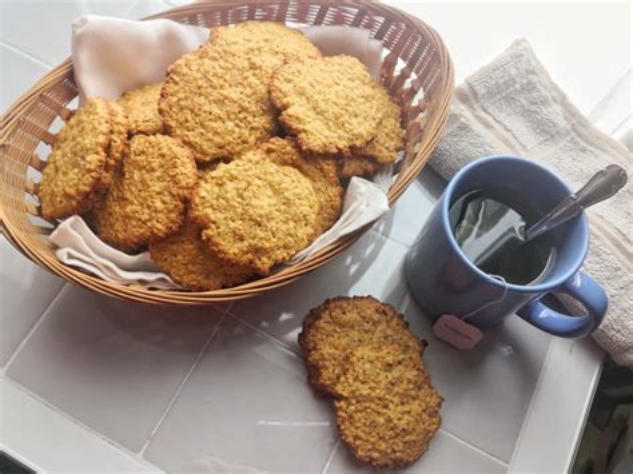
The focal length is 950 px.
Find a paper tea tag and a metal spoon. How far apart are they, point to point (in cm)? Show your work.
Paper tea tag: at (457, 331), depth ~ 58.8 cm
Metal spoon: at (516, 223), depth ~ 56.9 cm
Offset in the image plane ~ 7.4 cm
Depth offset = 58.8 - 56.9 = 1.9 cm
Total distance = sqrt(offset in the image plane**2 + depth offset**2) = sqrt(7.4**2 + 1.9**2) = 7.6 cm
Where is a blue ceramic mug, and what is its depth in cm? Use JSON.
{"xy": [488, 293], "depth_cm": 53.8}
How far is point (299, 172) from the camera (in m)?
0.570
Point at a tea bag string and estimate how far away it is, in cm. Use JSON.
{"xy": [490, 302], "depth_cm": 54.7}
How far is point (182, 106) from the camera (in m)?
0.569
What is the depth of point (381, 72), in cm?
63.9
